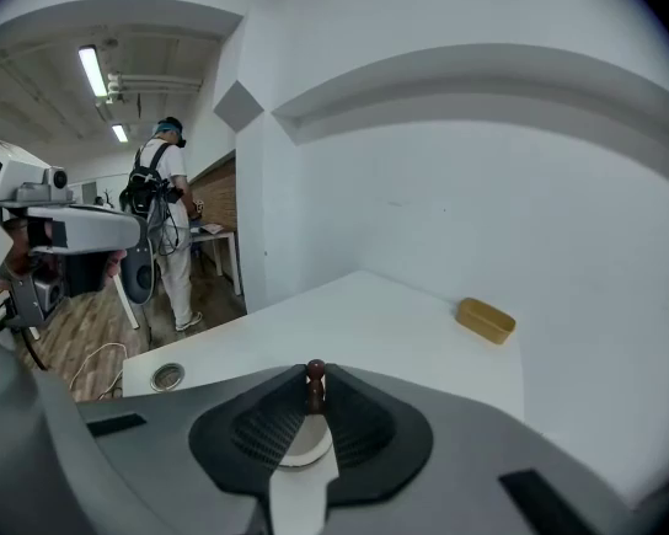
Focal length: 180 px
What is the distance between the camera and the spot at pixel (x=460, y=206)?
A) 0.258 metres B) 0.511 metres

B

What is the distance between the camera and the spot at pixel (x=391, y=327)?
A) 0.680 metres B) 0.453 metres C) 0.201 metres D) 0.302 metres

B

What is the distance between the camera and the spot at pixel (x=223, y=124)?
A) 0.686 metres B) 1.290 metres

B

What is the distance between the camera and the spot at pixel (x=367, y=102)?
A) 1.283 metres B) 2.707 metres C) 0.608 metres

C

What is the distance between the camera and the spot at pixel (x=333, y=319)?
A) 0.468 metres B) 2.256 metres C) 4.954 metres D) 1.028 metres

A

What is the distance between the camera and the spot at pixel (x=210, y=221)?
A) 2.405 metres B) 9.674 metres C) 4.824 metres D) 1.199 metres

A

